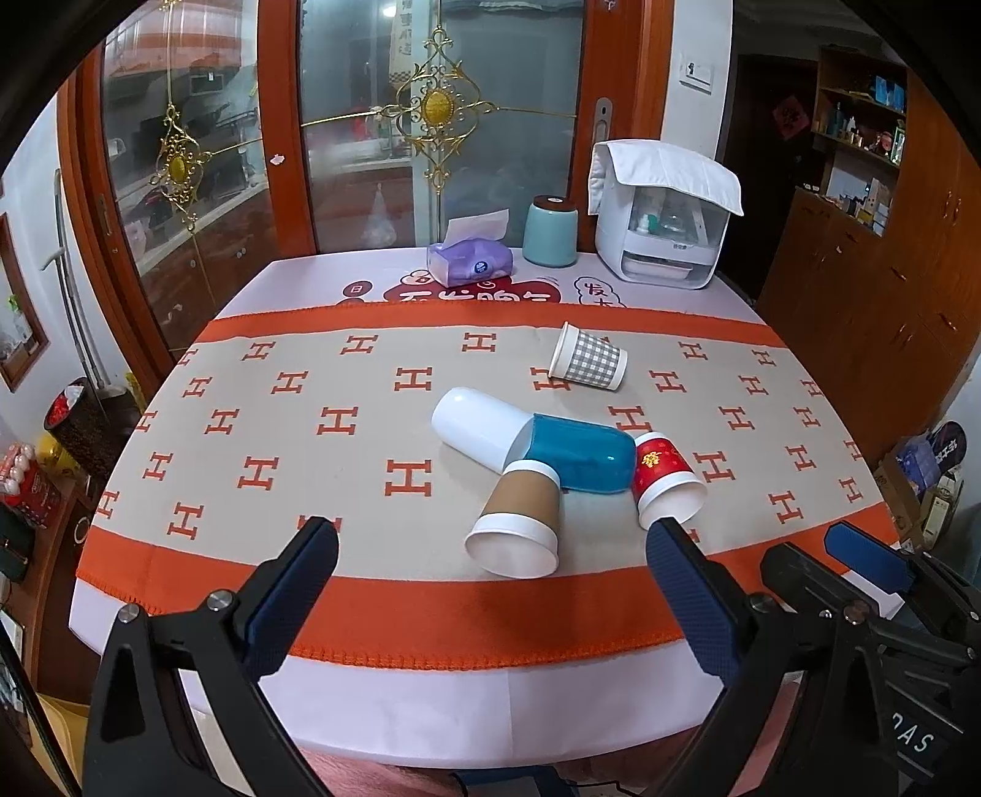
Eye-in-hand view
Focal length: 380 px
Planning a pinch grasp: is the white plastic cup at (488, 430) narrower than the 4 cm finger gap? no
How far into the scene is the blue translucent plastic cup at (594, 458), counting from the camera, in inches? Around 12.9 in.
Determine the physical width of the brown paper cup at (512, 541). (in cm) Roughly 6.1 cm.
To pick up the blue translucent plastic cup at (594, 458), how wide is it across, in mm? I'd estimate 63 mm.
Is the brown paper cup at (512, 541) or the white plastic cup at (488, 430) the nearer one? The brown paper cup is closer to the camera.
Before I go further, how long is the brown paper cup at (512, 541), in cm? It comes to about 9.8 cm.
